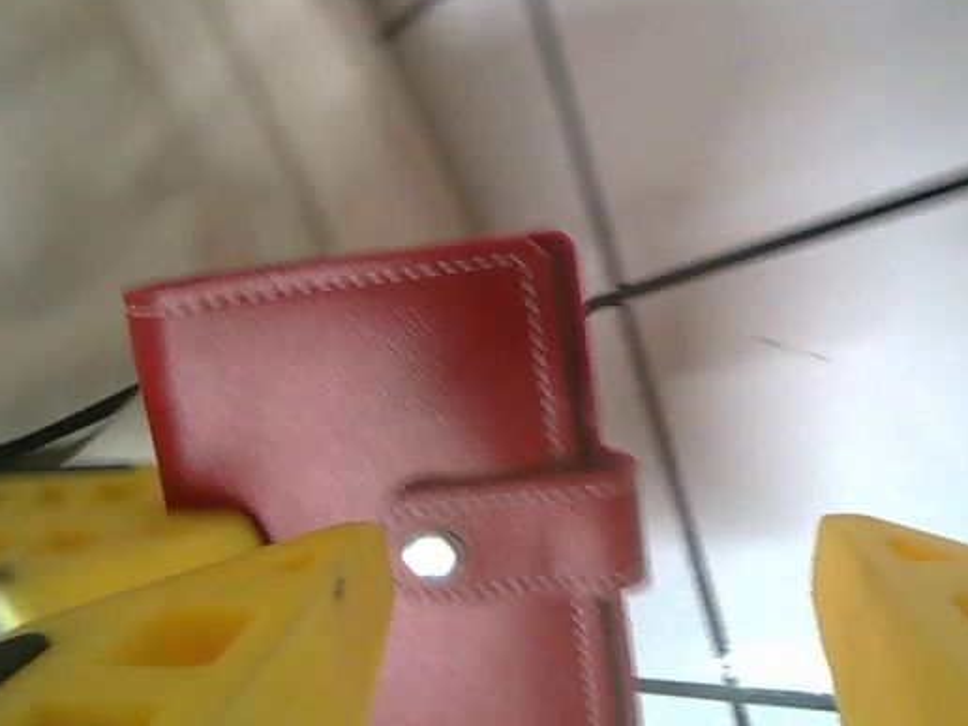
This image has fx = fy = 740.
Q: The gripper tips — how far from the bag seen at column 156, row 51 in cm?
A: 20.5
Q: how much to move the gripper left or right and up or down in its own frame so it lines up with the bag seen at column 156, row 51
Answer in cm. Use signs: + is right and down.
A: [-12.8, -3.7]
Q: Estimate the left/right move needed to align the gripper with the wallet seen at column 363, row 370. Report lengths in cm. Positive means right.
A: -4.0
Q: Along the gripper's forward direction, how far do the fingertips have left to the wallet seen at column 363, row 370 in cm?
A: 3.7
